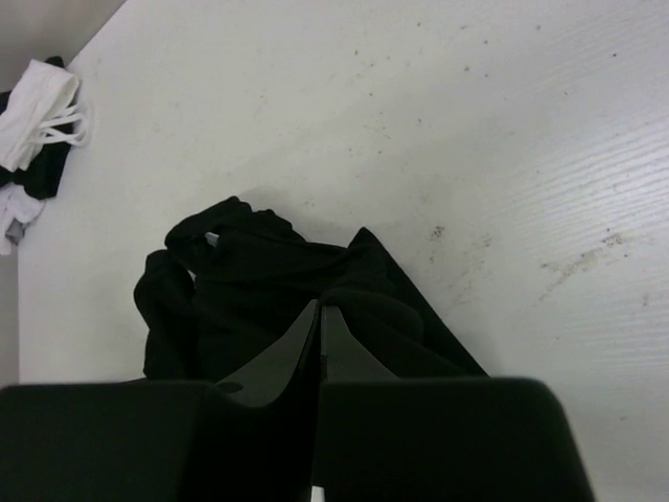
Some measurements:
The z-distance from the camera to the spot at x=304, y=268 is 294 millimetres.
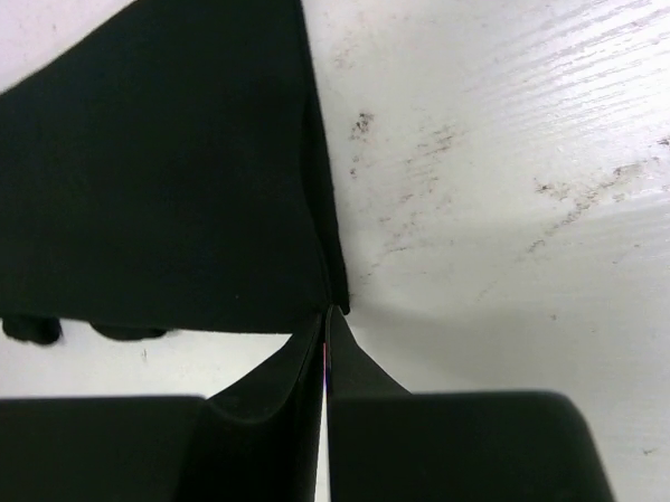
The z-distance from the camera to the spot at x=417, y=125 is 154 millimetres.
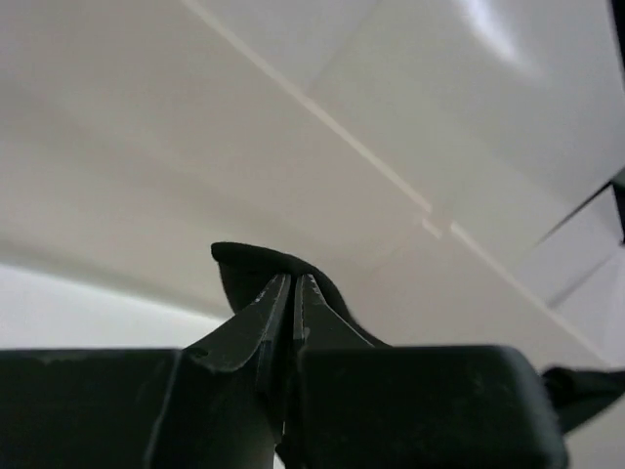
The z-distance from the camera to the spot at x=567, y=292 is 1669 millimetres.
